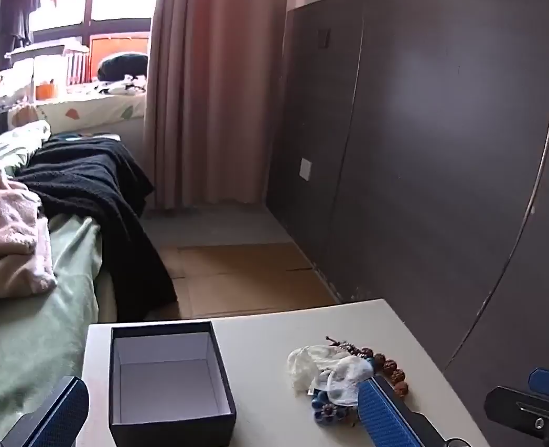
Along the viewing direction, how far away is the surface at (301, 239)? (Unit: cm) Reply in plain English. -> Its depth is about 150 centimetres.
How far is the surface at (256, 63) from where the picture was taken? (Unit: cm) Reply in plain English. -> 146 centimetres.
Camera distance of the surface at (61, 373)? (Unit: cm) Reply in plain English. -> 26 centimetres.
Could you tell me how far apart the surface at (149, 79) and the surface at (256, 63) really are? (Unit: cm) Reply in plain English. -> approx 51 centimetres
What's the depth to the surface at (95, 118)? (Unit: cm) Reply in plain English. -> Looks like 139 centimetres.
